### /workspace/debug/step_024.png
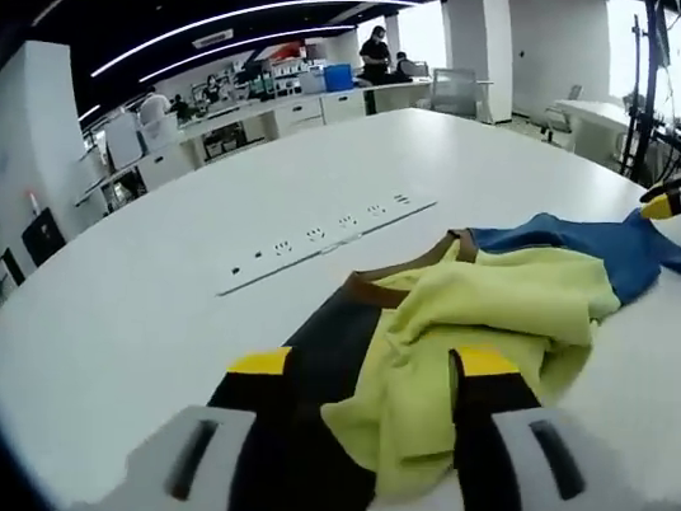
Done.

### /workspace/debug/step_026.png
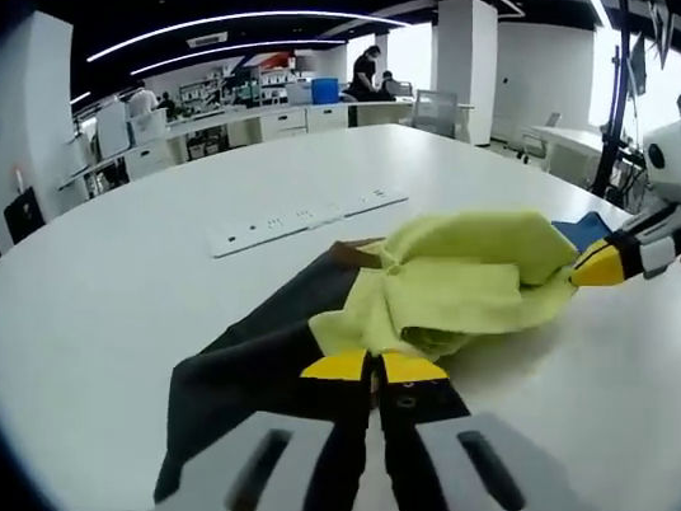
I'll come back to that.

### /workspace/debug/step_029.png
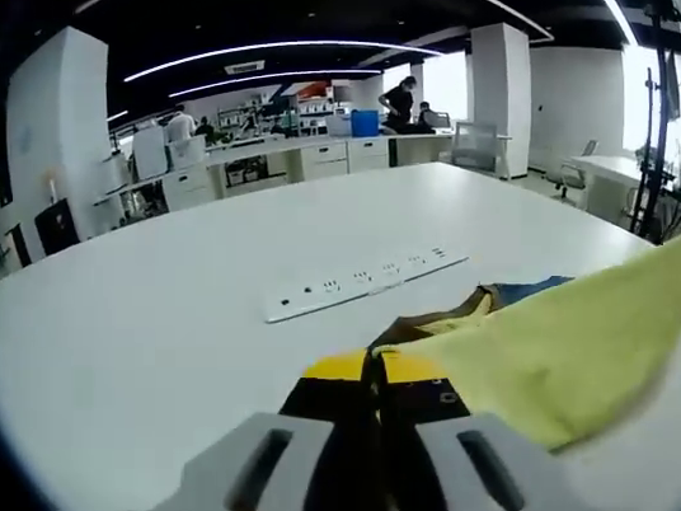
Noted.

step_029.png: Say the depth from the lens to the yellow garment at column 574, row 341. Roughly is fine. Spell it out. sixteen centimetres
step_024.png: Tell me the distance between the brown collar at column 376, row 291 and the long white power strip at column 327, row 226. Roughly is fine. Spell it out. fourteen centimetres
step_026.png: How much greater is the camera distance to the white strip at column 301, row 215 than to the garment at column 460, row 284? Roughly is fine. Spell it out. twenty-one centimetres
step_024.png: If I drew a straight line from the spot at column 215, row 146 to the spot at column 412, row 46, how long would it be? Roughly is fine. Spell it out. four hundred forty-eight centimetres
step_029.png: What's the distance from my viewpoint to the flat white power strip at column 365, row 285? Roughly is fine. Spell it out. thirty-three centimetres
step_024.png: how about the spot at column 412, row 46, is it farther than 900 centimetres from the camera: nope
